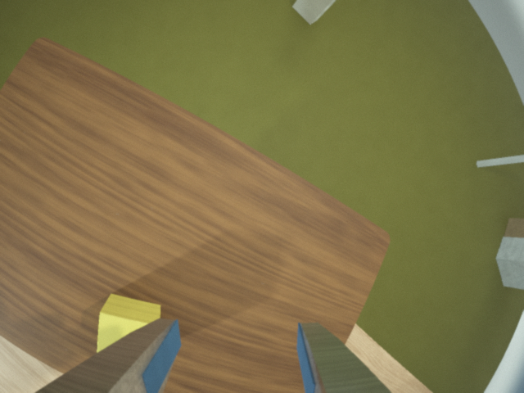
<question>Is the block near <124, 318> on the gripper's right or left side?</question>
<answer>left</answer>
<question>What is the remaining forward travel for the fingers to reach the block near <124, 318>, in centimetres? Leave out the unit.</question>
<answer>10.2</answer>
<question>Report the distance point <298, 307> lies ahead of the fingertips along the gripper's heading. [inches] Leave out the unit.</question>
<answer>8.6</answer>
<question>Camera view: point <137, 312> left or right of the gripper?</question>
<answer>left</answer>
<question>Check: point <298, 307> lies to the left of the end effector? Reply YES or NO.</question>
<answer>NO.</answer>
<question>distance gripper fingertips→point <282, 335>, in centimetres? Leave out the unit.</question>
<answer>24.7</answer>
